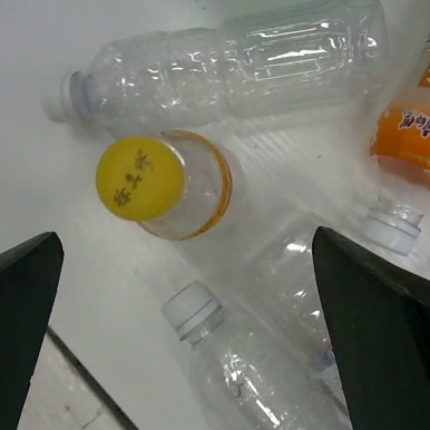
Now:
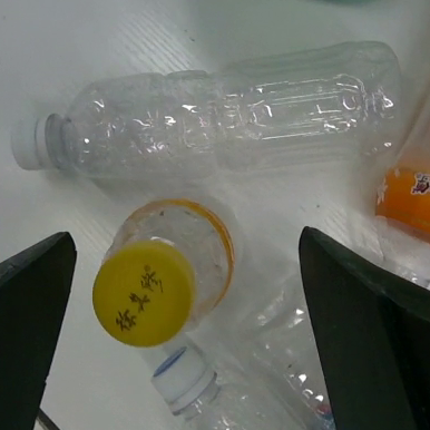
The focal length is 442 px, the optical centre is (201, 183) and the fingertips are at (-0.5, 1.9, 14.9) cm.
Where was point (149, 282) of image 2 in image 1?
[141, 164]
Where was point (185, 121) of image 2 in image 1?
[190, 68]
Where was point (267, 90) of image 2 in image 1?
[261, 35]
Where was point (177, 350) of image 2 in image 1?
[185, 286]
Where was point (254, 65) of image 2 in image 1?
[251, 17]
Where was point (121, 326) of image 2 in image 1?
[119, 202]
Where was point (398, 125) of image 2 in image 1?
[384, 65]
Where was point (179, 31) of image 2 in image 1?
[191, 1]
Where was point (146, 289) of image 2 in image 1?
[139, 170]
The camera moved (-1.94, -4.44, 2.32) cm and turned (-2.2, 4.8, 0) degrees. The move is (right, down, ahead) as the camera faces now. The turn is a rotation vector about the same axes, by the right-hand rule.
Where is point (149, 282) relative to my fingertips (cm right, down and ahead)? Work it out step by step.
In image 1: (141, 164)
Lens distortion: small
Without the rotation = (141, 164) rotated by (2.2, -4.8, 0) degrees = (103, 147)
Parallax in y = 147 - 282 = -135 px
Pixels from centre = 147 - 183 = -36 px
Depth = (focal length * move down - pixels from centre * move ahead) / parallax = (442 * (-4.44) - (-36) * 2.32) / (-135) = (-1962.48 - (-83.52)) / (-135) = -1878.96 / (-135) = 13.9 cm
Right of the camera = (x - centre x) * depth / focal length = (149 - 201) * 13.9 / 442 = -1.6 cm
Down from the camera = (y - centre y) * depth / focal length = (282 - 183) * 13.9 / 442 = 3.1 cm
Offset = (right, down, depth) - fingertips = (-1.6, 3.1, 13.9) - (-0.5, 1.9, 14.9) = (-1.1, 1.2, -1.0) cm
Would closing now pinch that exact spot? yes
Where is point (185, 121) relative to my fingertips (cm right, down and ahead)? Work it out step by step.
In image 1: (190, 68)
Lens distortion: small
Without the rotation = (190, 68) rotated by (2.2, -4.8, 0) degrees = (152, 49)
Parallax in y = 49 - 121 = -72 px
Pixels from centre = 49 - 183 = -134 px
Depth = (focal length * move down - pixels from centre * move ahead) / parallax = (442 * (-4.44) - (-134) * 2.32) / (-72) = (-1962.48 - (-310.88)) / (-72) = -1651.6 / (-72) = 22.9 cm
Right of the camera = (x - centre x) * depth / focal length = (185 - 201) * 22.9 / 442 = -0.8 cm
Down from the camera = (y - centre y) * depth / focal length = (121 - 183) * 22.9 / 442 = -3.2 cm
Offset = (right, down, depth) - fingertips = (-0.8, -3.2, 22.9) - (-0.5, 1.9, 14.9) = (-0.3, -5.1, 8.0) cm
Would closing now pinch that exact spot? no
